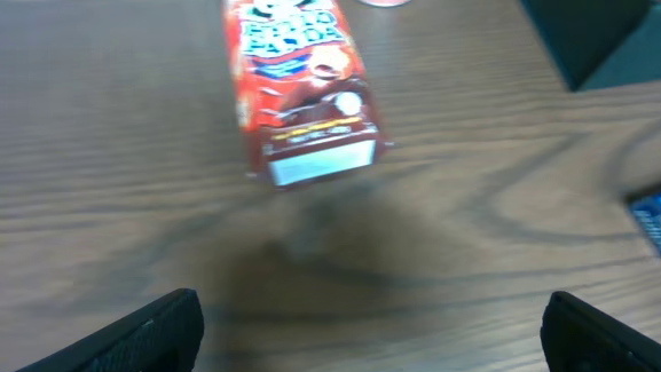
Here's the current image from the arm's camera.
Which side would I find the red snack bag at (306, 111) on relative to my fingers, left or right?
I'm going with left.

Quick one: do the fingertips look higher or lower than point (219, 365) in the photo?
The fingertips are higher in the photo.

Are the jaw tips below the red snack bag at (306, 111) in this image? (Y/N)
Y.

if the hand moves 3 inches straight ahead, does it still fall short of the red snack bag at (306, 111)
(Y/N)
Y

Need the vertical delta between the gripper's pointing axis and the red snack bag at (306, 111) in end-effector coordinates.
About 0.7 inches up.

